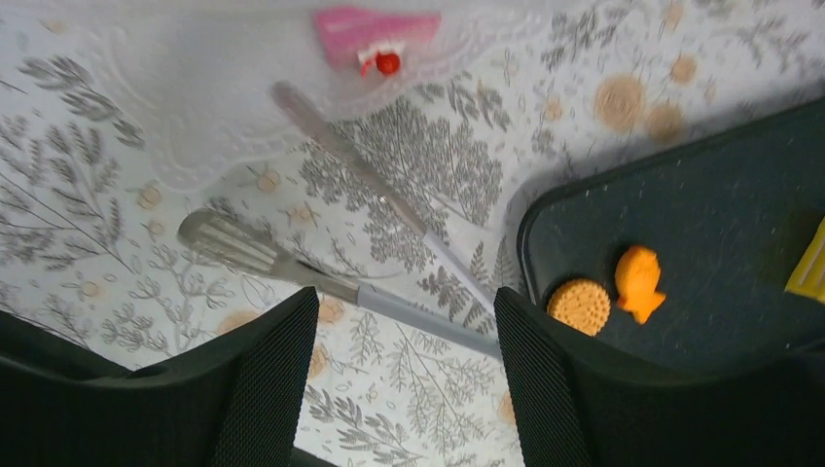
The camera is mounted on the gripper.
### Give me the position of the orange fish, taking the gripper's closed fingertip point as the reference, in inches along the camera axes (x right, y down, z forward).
[6.8, 1.1, 6.5]

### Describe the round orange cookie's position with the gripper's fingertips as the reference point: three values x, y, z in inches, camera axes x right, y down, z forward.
[4.9, 1.1, 6.2]

